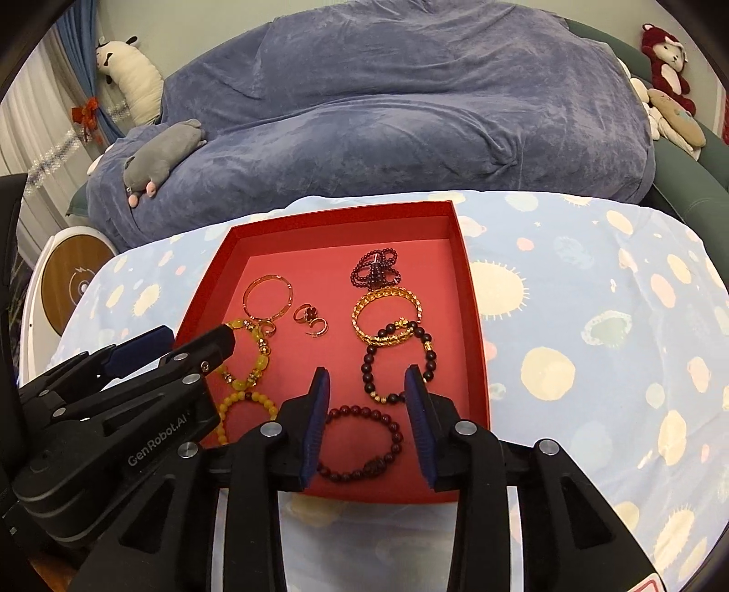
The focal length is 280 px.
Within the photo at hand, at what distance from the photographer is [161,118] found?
0.988 meters

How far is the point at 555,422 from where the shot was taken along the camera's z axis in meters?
0.158

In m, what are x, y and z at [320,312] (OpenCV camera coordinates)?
(-0.041, 0.005, 0.255)

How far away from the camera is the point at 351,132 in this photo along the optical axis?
0.659m

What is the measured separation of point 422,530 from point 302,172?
78.8 centimetres

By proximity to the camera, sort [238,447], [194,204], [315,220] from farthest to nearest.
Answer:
[194,204] > [315,220] > [238,447]

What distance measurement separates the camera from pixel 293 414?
0.089 meters

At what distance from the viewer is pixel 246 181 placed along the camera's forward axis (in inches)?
28.51

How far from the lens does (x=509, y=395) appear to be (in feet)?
0.590

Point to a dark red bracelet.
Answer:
(364,444)

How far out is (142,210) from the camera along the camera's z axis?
790 mm

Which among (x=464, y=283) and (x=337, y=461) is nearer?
(x=337, y=461)

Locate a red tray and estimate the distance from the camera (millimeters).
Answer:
(474, 318), 174 millimeters

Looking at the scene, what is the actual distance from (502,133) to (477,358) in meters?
0.714

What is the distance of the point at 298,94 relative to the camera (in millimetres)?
861

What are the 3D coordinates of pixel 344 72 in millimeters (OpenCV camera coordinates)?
(-81, -878, 788)

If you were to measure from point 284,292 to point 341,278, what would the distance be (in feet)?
0.199

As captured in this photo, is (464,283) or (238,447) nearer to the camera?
(238,447)

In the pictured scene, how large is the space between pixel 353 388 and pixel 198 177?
90.5 centimetres
